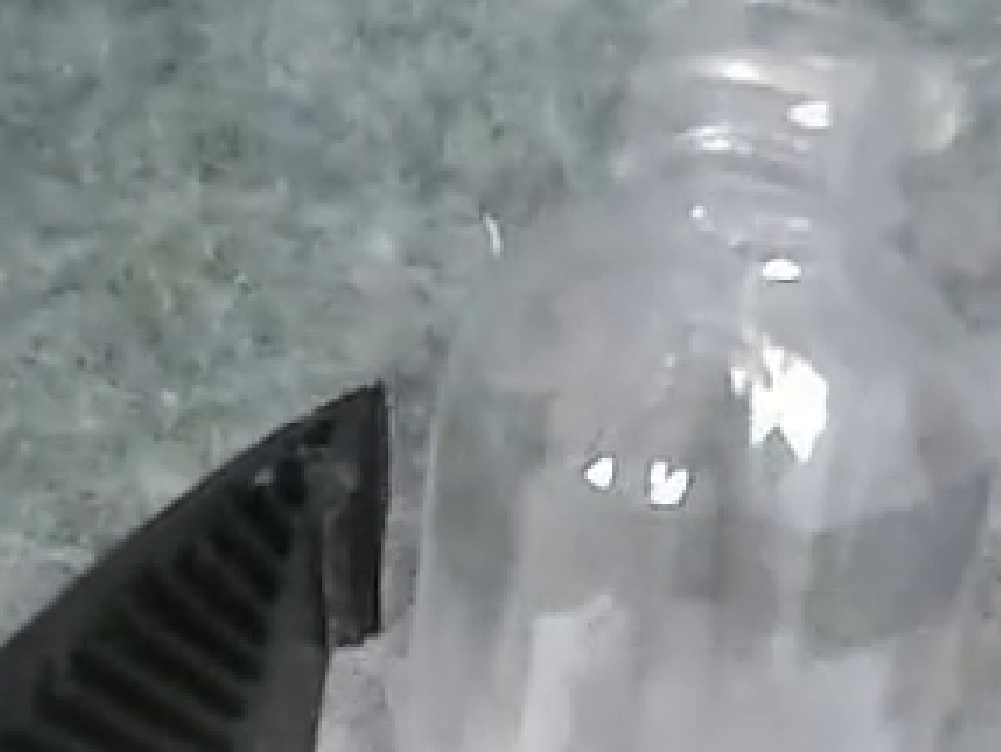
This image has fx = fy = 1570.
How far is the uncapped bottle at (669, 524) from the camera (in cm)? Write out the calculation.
Physical size ≈ 5.0 cm
Endpoints: (430, 499), (969, 556)
Size in the image = √((969 - 430)² + (556 - 499)²) = 542 px
Depth = focal length × physical size / size in the image = 1570 × 5.0 / 542 = 14.5 cm
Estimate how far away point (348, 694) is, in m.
0.145
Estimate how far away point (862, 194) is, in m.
0.138
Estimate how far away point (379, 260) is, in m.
0.137
